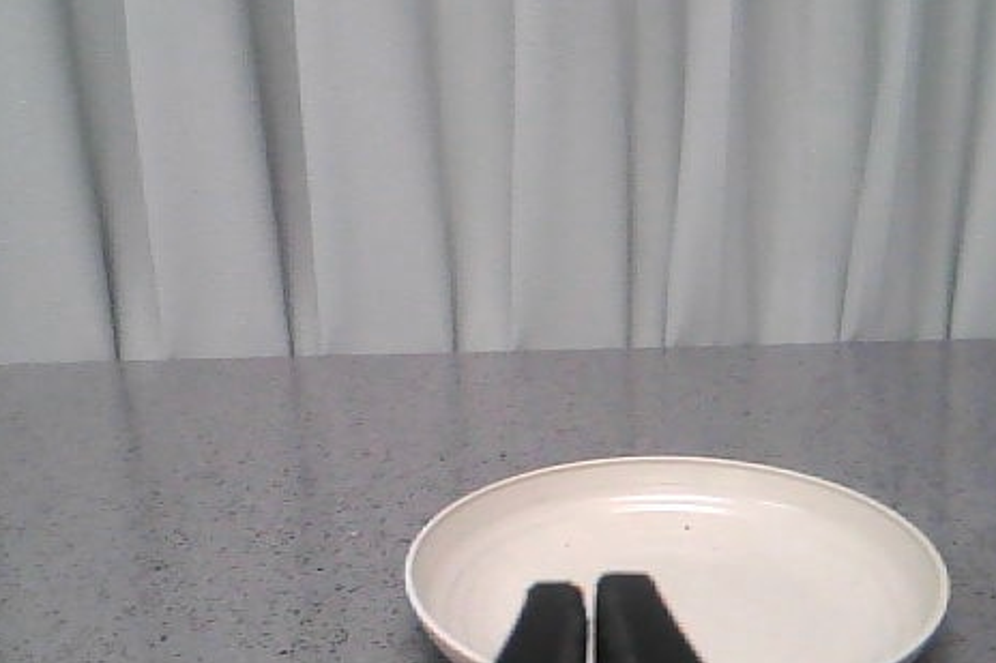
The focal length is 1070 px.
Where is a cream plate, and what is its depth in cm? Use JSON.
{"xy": [782, 578], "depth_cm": 42.4}
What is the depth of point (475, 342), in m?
0.799
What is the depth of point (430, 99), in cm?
74.2
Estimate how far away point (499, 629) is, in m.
0.389
